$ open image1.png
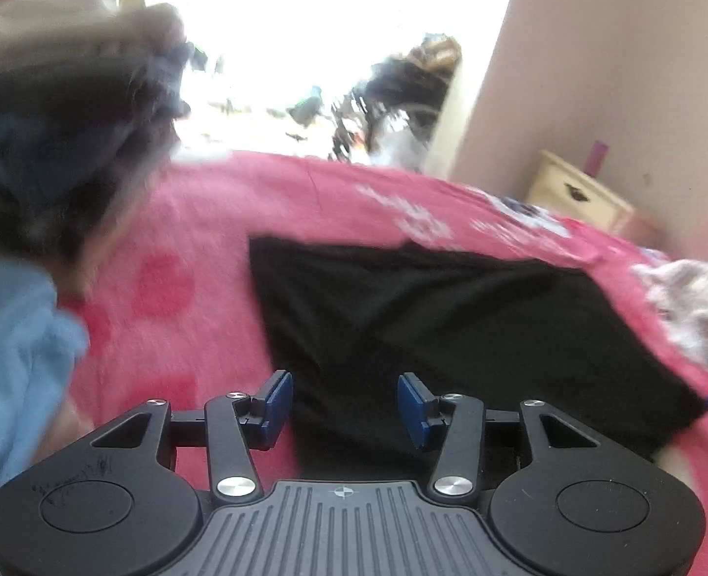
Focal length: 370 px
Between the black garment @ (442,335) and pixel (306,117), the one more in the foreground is the black garment @ (442,335).
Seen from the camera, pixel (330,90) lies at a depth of 1958 mm.
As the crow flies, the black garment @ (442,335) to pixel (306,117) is 1959 mm.
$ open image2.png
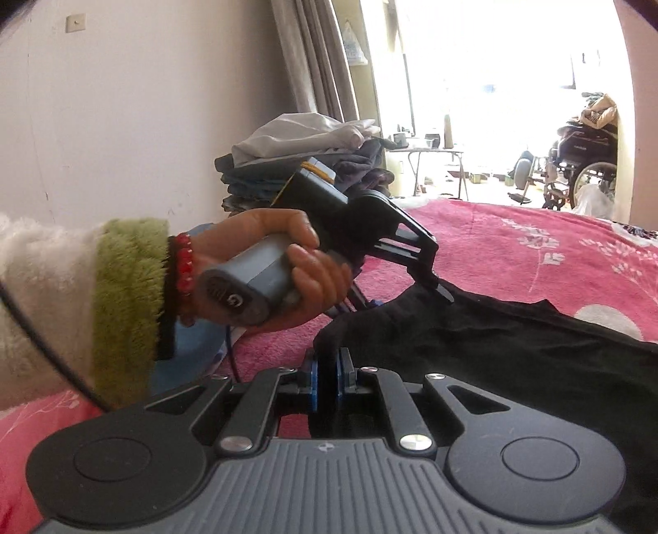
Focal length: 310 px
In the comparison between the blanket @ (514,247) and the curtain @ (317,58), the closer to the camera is the blanket.
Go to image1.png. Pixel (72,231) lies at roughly 163 mm from the camera.
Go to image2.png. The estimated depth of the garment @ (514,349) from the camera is 244 mm.
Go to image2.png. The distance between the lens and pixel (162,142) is 950 mm.
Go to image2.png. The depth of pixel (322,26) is 1141 mm.
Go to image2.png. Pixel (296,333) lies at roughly 320 mm from the camera.
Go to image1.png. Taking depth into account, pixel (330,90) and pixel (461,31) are 862 mm apart.
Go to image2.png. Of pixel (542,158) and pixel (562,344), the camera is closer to pixel (562,344).
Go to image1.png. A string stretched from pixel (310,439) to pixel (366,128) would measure 1940 mm.
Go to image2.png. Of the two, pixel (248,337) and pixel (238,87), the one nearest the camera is pixel (248,337).
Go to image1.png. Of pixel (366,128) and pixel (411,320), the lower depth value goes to pixel (411,320).
